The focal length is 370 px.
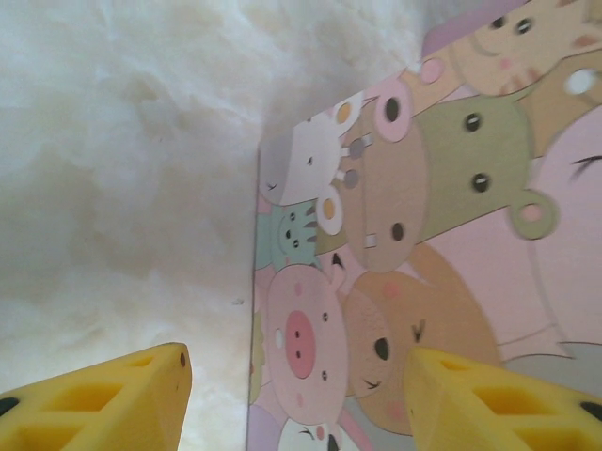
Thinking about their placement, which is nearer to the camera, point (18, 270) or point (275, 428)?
point (18, 270)

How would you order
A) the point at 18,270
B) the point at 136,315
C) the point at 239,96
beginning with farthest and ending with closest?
the point at 239,96 → the point at 136,315 → the point at 18,270

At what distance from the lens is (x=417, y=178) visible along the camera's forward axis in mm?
119

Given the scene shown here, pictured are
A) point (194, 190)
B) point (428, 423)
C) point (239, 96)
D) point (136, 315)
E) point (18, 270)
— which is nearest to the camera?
point (428, 423)

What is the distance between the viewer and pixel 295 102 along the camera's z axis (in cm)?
22.2

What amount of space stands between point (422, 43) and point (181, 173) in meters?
0.249

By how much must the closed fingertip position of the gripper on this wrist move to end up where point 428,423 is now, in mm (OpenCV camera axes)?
(28, 8, -14)

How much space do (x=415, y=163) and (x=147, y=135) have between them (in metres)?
0.118

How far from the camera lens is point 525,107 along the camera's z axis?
3.70 inches

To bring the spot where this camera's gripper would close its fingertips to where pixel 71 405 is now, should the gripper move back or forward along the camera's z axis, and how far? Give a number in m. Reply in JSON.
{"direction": "back", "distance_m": 0.024}

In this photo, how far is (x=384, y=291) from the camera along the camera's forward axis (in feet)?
0.416

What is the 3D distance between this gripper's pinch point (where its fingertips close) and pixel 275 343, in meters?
0.084

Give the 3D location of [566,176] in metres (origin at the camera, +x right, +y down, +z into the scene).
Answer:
(0.064, -0.012, 0.086)

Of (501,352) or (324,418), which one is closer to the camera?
(501,352)

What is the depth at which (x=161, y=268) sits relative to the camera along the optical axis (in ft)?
0.543

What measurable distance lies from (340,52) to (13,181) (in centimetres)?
20.5

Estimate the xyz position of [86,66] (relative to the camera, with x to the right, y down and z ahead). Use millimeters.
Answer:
(-88, -69, 155)

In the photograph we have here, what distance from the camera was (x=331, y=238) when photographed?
5.92 inches

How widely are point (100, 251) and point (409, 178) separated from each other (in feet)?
0.408

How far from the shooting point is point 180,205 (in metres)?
0.174

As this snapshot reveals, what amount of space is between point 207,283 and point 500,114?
0.453 feet

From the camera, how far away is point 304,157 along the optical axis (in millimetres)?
170

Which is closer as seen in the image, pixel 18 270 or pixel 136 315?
pixel 18 270

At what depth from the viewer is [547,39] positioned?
0.091 m

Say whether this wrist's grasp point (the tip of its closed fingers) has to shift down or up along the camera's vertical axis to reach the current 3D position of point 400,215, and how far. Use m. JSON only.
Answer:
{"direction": "up", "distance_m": 0.039}

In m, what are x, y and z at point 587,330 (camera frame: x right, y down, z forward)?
(0.065, 0.022, 0.081)

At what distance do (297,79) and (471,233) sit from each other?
0.159 metres
